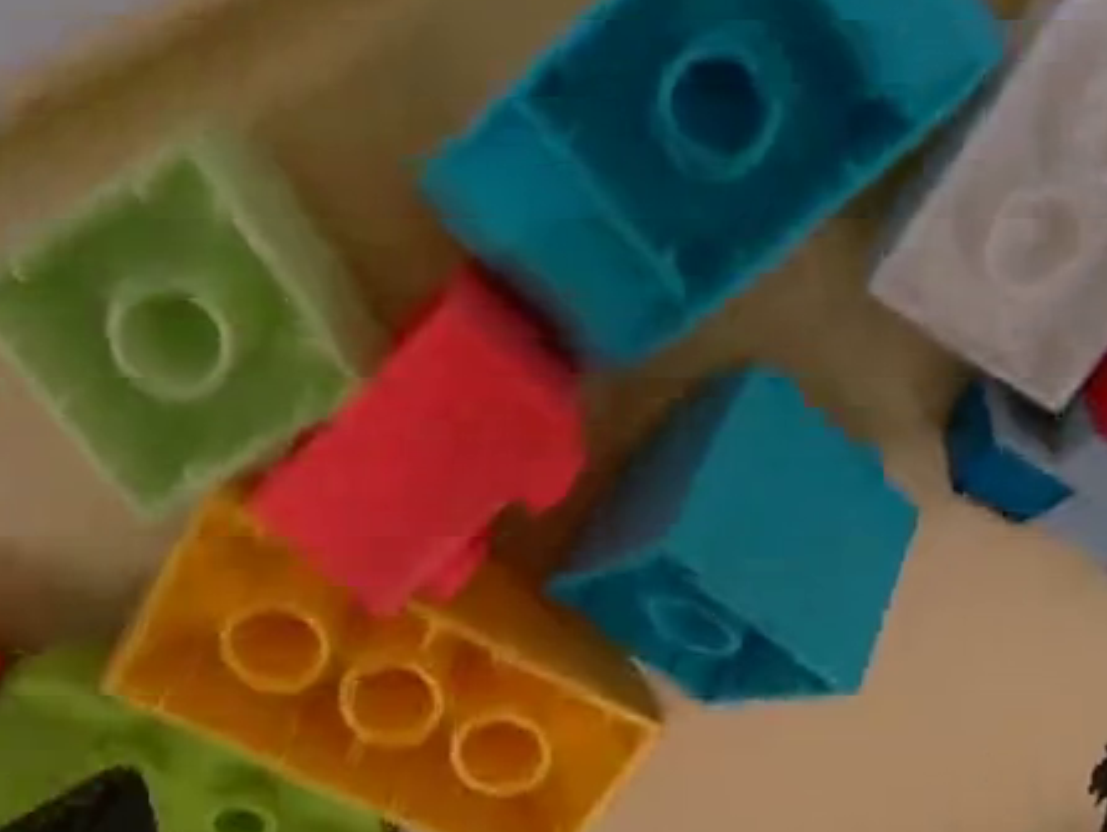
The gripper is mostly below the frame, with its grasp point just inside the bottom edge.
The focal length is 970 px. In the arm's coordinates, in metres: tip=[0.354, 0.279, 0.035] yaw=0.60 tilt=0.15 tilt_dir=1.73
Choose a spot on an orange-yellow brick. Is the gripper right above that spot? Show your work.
Orange-yellow brick: pixel (393, 711)
Going straight down, the gripper lands at: (612, 635)
Error right in the image ~ -0.029 m
Error up in the image ~ -0.008 m
Image right, in the arm's axes = (cos(yaw), sin(yaw)) = (cos(0.60), sin(0.60)) = (0.825, 0.565)
Image up, in the arm's axes = (-sin(yaw), cos(yaw)) = (-0.565, 0.825)
Move = error right * image right + error up * image up = -0.029 * (0.825, 0.565) + (-0.008) * (-0.565, 0.825) = (-0.019, -0.023) m
New position = tip + move = (0.354, 0.279) + (-0.019, -0.023) = (0.335, 0.256) m
Distance to move = sqrt((-0.019)**2 + (-0.023)**2) = 0.030 m
Lined up (within 0.02 m)? 0.030 >= 0.02, so no
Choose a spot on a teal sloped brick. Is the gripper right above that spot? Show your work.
Teal sloped brick: pixel (743, 537)
Going straight down, the gripper lands at: (612, 635)
Error right in the image ~ 0.015 m
Error up in the image ~ 0.018 m
Image right, in the arm's axes = (cos(yaw), sin(yaw)) = (cos(0.60), sin(0.60)) = (0.825, 0.565)
Image up, in the arm's axes = (-sin(yaw), cos(yaw)) = (-0.565, 0.825)
Move = error right * image right + error up * image up = 0.015 * (0.825, 0.565) + 0.018 * (-0.565, 0.825) = (0.002, 0.023) m
New position = tip + move = (0.354, 0.279) + (0.002, 0.023) = (0.356, 0.302) m
Distance to move = sqrt(0.002**2 + 0.023**2) = 0.023 m
Lined up (within 0.02 m)? 0.023 >= 0.02, so no
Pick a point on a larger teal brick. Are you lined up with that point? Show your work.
Larger teal brick: pixel (713, 103)
Going straight down, the gripper lands at: (612, 635)
Error right in the image ~ 0.011 m
Error up in the image ~ 0.066 m
Image right, in the arm's axes = (cos(yaw), sin(yaw)) = (cos(0.60), sin(0.60)) = (0.825, 0.565)
Image up, in the arm's axes = (-sin(yaw), cos(yaw)) = (-0.565, 0.825)
Move = error right * image right + error up * image up = 0.011 * (0.825, 0.565) + 0.066 * (-0.565, 0.825) = (-0.028, 0.061) m
New position = tip + move = (0.354, 0.279) + (-0.028, 0.061) = (0.326, 0.340) m
Distance to move = sqrt((-0.028)**2 + 0.061**2) = 0.067 m
Lined up (within 0.02 m)? 0.067 >= 0.02, so no
